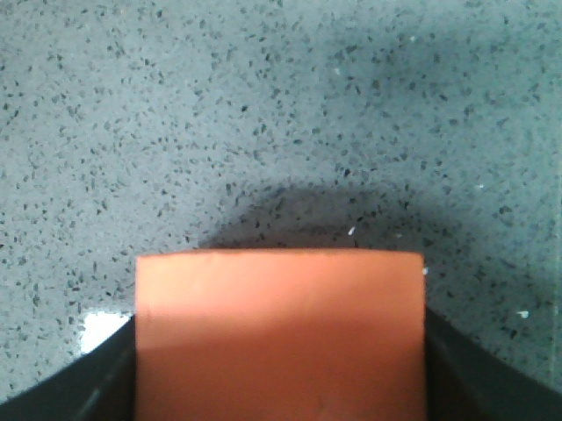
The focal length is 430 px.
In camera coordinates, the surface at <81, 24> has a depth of 159 millimetres.
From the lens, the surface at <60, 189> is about 155 millimetres away.
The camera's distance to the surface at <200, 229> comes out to 152 millimetres.
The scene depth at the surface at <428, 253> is 147 millimetres.
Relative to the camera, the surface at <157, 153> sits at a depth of 154 millimetres.
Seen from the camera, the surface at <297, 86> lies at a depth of 153 millimetres.
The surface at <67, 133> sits 156 millimetres from the camera.
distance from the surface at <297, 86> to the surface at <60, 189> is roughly 92 millimetres
